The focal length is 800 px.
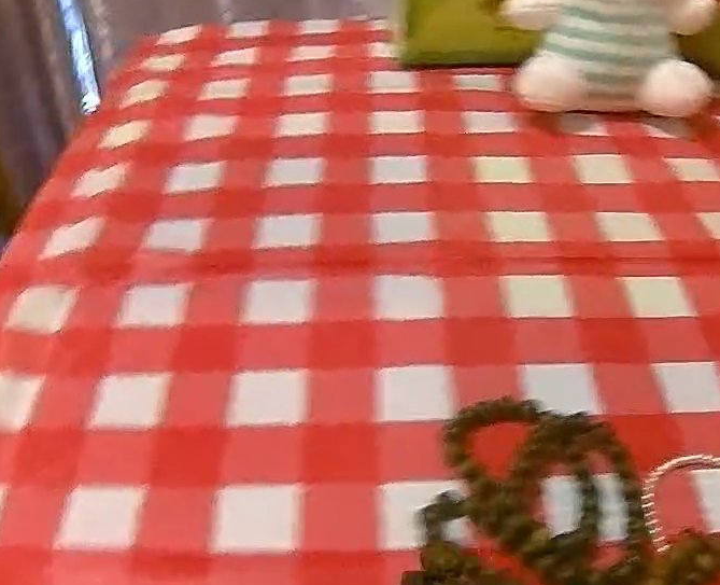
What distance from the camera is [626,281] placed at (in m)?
0.34

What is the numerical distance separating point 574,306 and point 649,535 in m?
0.12

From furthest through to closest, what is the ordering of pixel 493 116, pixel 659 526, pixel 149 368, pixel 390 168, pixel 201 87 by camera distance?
pixel 201 87
pixel 493 116
pixel 390 168
pixel 149 368
pixel 659 526

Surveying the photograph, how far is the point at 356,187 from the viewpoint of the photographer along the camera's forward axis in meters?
0.40

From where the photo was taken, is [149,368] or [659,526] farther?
[149,368]

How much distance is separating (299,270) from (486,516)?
0.492ft

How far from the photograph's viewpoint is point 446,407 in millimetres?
283

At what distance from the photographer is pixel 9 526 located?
247mm

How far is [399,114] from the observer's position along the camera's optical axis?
46.3cm

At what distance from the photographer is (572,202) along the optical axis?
1.265 feet

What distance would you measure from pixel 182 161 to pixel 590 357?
0.811 ft

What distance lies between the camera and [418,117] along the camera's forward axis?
460mm

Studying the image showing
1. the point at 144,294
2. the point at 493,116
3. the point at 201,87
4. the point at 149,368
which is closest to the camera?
the point at 149,368

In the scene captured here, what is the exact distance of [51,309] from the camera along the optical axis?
336 millimetres

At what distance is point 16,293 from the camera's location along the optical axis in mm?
346

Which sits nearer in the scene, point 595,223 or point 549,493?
point 549,493

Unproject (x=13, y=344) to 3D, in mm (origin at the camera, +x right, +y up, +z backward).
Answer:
(-148, -18, -319)

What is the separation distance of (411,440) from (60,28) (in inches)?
55.35

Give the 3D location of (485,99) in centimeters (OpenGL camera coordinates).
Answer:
(7.4, 11.9, -47.7)

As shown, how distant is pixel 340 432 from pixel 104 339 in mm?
112

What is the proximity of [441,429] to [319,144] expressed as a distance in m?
0.21

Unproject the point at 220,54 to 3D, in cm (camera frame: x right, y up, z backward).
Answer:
(-10.1, 16.9, -54.8)

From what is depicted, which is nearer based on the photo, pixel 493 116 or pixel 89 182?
pixel 89 182
